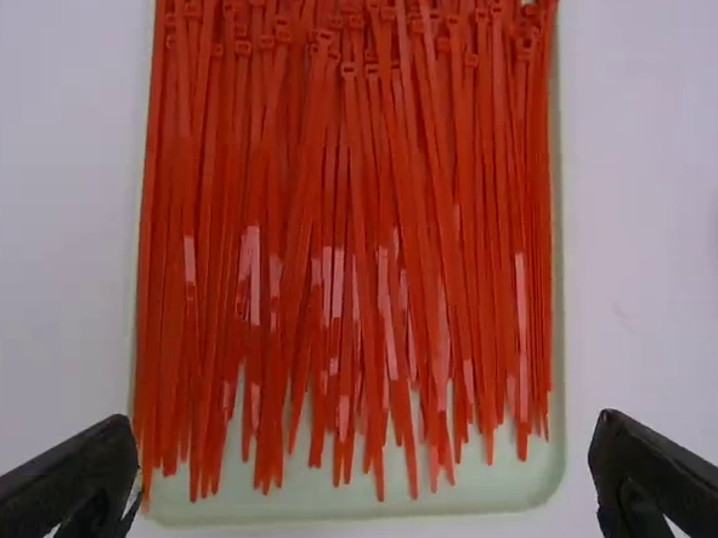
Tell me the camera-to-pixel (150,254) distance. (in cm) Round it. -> 27
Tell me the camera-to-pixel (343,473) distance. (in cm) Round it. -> 28
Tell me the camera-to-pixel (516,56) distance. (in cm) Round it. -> 31
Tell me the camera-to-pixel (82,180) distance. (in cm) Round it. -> 27
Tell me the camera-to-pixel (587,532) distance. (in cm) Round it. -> 31
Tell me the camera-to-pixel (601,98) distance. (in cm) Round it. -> 33
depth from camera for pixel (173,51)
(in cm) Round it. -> 28
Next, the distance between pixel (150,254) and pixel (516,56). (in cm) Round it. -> 26
